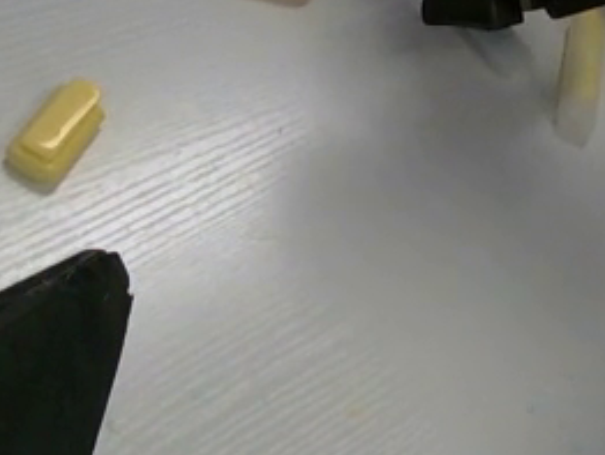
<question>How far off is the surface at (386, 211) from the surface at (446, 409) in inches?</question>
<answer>~3.8 in</answer>
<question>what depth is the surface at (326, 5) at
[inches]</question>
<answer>~18.6 in</answer>
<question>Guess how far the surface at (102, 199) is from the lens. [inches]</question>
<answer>~15.4 in</answer>
